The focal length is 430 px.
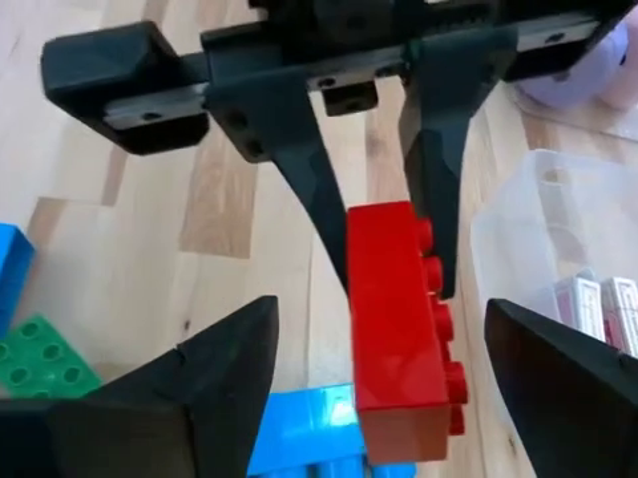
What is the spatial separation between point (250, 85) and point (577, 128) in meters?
0.457

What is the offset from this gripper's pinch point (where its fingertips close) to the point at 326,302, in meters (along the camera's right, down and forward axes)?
(-0.011, 0.024, 0.191)

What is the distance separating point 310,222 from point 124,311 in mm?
136

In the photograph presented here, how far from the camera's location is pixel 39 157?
0.955ft

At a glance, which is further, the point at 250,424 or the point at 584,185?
the point at 584,185

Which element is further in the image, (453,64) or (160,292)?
(160,292)

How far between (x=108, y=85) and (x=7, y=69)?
25.4cm

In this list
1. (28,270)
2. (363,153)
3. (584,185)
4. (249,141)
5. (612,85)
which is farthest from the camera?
(612,85)

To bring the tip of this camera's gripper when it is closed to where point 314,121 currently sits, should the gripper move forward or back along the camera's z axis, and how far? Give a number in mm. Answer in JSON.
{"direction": "forward", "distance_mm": 22}

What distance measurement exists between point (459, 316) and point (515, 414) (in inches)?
9.51

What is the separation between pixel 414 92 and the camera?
0.444ft

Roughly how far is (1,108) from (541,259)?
36.7 cm

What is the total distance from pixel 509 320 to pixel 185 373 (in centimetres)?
6.5

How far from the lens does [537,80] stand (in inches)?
16.93

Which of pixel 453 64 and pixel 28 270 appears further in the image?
pixel 28 270

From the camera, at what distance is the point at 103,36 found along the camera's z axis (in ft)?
0.414

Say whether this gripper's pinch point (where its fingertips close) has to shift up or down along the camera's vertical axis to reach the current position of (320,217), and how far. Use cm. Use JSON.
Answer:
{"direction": "up", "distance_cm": 2.6}

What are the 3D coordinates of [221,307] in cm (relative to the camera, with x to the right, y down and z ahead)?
(-6.2, 4.4, 28.0)

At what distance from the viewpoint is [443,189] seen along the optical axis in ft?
0.434

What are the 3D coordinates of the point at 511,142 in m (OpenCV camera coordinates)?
(0.191, -0.095, 0.418)

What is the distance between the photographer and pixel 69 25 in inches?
13.43

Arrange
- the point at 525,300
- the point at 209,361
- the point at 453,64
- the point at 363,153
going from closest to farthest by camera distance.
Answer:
the point at 209,361 < the point at 453,64 < the point at 525,300 < the point at 363,153

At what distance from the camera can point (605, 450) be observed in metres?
0.062

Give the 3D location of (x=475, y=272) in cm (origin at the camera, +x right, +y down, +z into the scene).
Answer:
(12.6, 2.7, 34.1)

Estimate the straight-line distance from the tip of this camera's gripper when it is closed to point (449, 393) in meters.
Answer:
0.025

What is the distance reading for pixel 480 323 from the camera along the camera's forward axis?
1.059 feet

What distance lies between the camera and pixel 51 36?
33.3cm
